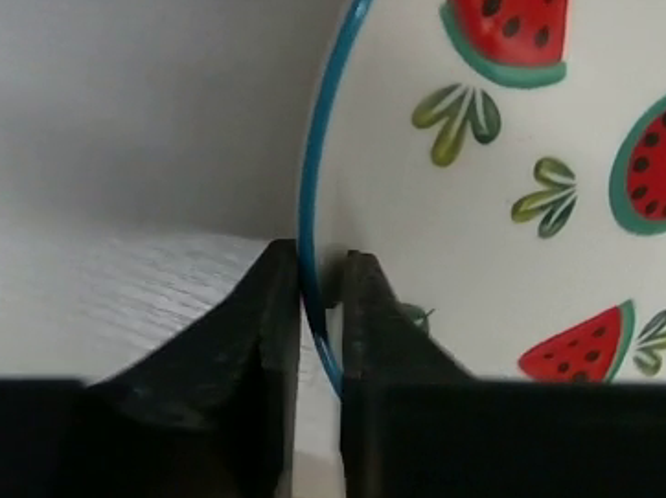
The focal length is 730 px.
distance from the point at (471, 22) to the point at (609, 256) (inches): 3.1
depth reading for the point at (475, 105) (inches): 5.7
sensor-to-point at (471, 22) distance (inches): 5.3
